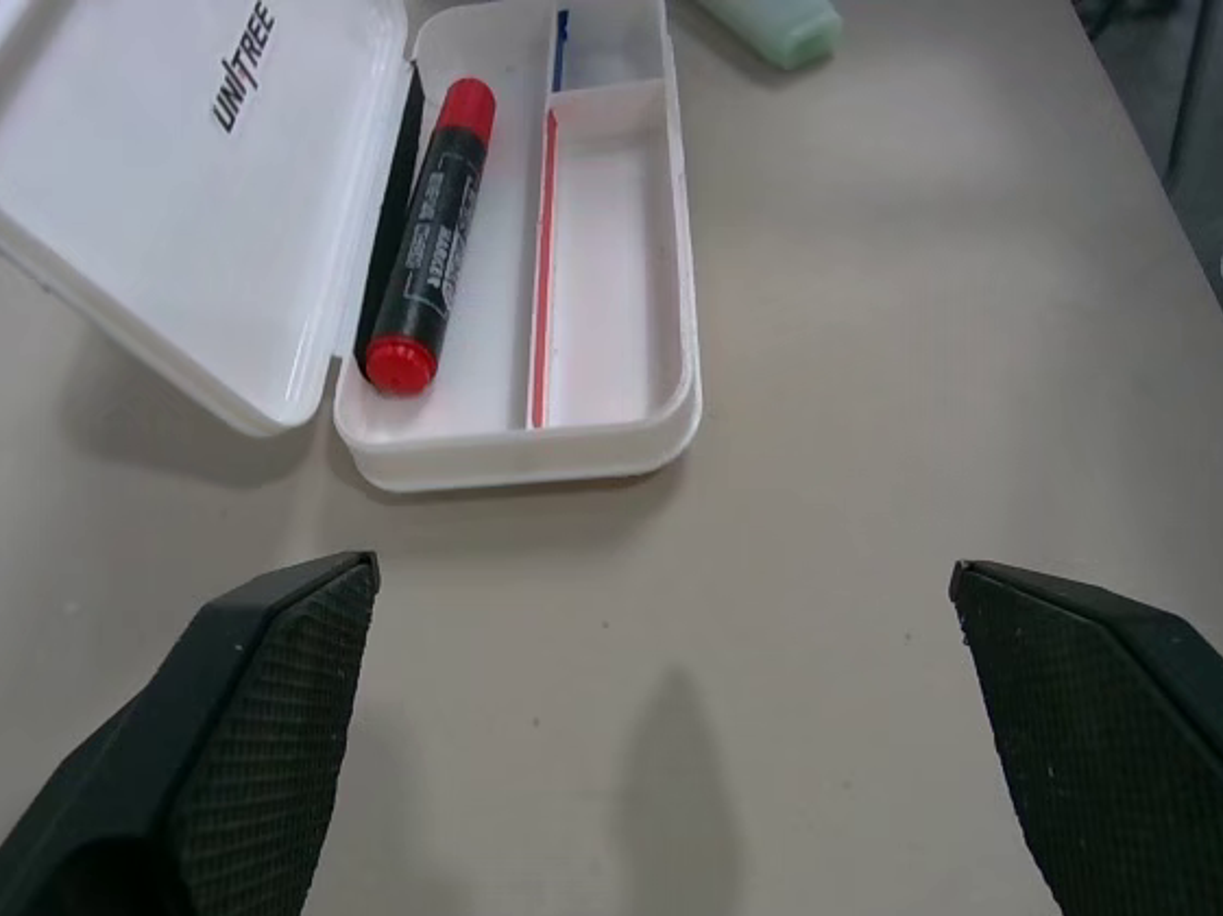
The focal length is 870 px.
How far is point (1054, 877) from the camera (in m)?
0.08
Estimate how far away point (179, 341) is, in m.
0.17
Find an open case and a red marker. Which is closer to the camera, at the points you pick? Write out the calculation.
Open case: pixel (177, 197), depth: about 18.6 cm
Red marker: pixel (426, 243), depth: about 22.6 cm
Comparison: 18.6 < 22.6
Closer to the camera: open case
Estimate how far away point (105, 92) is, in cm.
17.5
